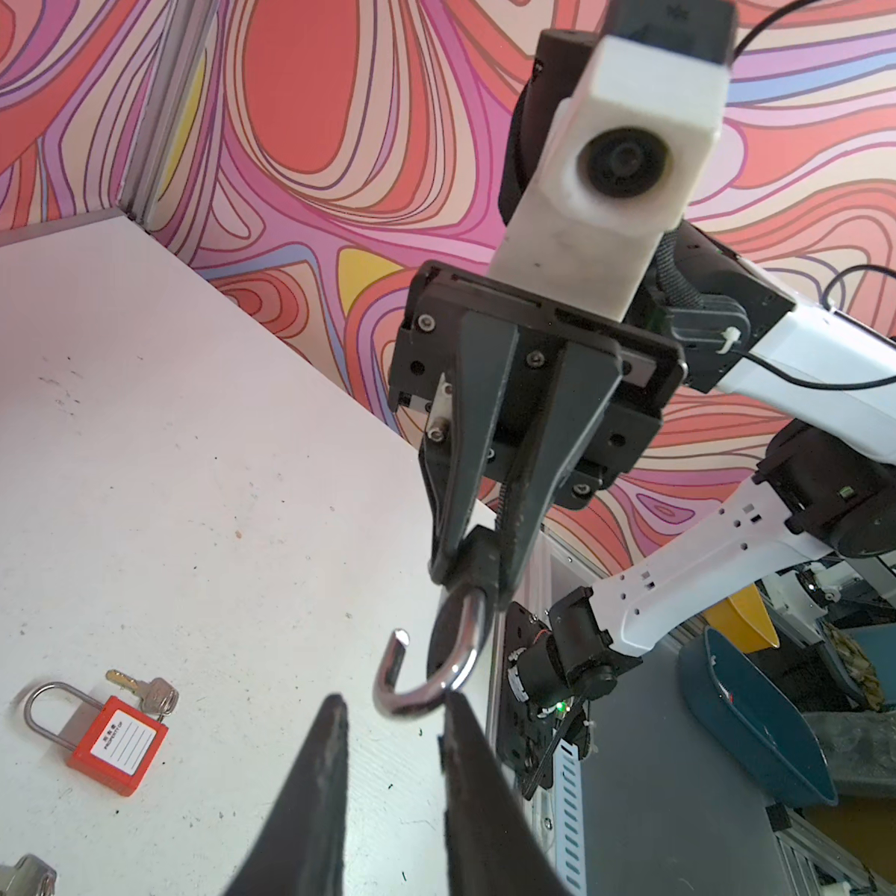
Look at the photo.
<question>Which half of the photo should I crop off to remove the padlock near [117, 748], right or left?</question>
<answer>Left</answer>
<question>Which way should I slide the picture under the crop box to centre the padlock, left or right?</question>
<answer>Right</answer>
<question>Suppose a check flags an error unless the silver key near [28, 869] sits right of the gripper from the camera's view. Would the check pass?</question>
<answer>No</answer>
